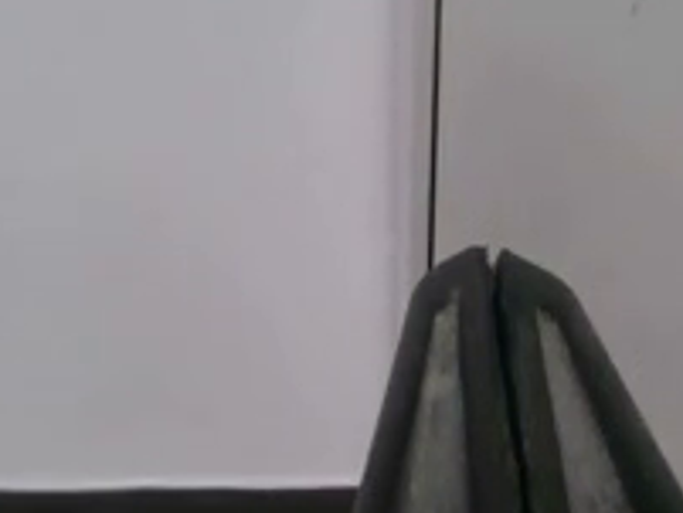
What's the depth to the surface at (657,69)? I need it in centimeters. Format: JSON

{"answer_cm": 46.2}

Distance of the surface at (565,28) relative to the surface at (596,113)? I need it in centimeters. Format: JSON

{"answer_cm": 4.4}

how far away is the surface at (620,246) from the camera in this shot
I need it in centimeters. Format: JSON

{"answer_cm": 52.1}

